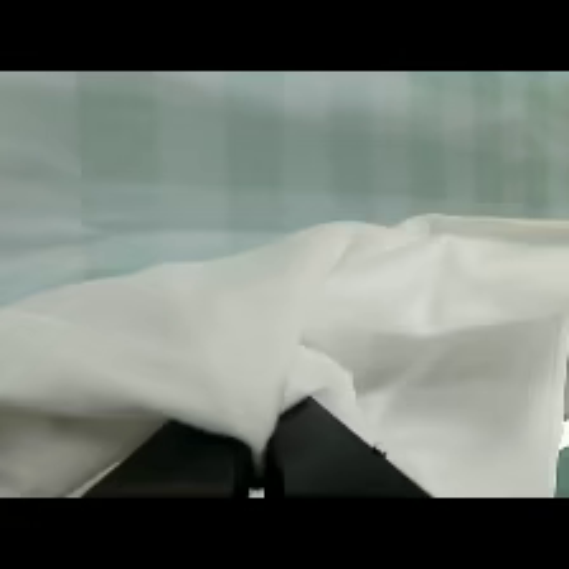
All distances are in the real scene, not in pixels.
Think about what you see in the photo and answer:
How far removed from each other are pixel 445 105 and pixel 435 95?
0.01 m

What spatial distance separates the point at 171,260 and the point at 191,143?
0.06 meters

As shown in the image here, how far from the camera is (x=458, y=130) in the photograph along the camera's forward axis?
467 millimetres

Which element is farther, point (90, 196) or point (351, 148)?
point (351, 148)

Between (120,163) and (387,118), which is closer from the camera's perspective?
(120,163)

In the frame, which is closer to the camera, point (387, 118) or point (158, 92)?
point (158, 92)

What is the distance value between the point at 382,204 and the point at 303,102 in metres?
0.09

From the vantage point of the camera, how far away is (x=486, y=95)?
49.6cm

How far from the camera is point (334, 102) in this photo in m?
0.38

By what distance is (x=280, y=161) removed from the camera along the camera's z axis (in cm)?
35.3

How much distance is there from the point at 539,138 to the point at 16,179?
467 millimetres

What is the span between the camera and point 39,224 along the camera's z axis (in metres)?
0.26

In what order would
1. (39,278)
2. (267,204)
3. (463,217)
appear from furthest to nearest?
(463,217) → (267,204) → (39,278)

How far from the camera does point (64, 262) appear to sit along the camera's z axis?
0.27m

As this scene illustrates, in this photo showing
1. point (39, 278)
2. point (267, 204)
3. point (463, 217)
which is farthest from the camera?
point (463, 217)

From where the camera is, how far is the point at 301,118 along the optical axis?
0.37 metres

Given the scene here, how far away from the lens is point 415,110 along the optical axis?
43.5 cm

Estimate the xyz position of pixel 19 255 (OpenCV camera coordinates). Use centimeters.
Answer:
(-10.4, -1.7, 25.8)

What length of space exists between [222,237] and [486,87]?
0.30 m

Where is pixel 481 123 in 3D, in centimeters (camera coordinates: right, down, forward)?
(17.4, -13.8, 49.0)

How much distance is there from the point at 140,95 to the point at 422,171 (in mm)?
225

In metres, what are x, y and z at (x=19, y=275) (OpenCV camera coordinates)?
(-0.104, -0.008, 0.259)

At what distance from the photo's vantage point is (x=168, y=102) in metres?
0.30
